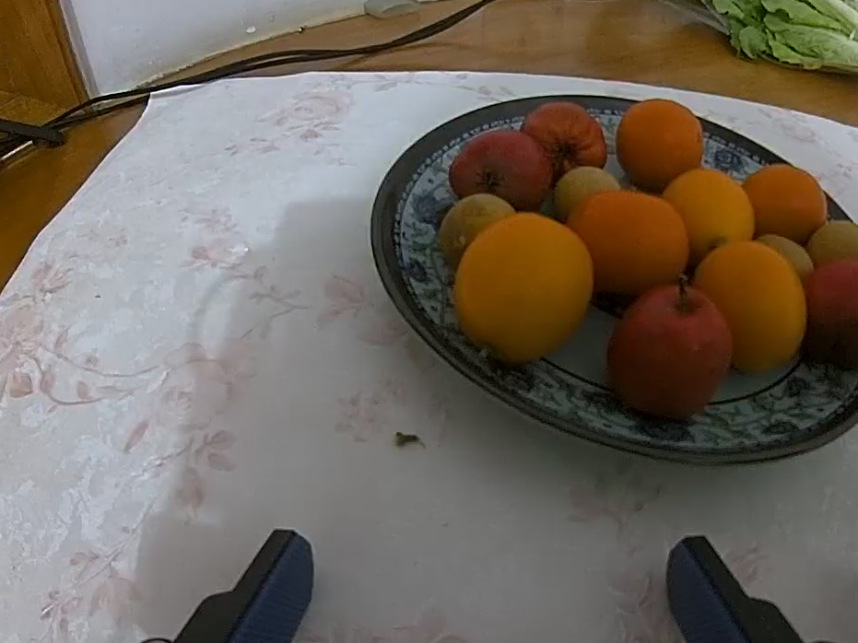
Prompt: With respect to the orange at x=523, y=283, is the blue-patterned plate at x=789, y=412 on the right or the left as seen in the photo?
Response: Right.

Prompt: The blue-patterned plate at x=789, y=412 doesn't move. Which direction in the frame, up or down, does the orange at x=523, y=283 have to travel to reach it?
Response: Down.

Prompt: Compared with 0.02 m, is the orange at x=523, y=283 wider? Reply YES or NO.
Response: YES.

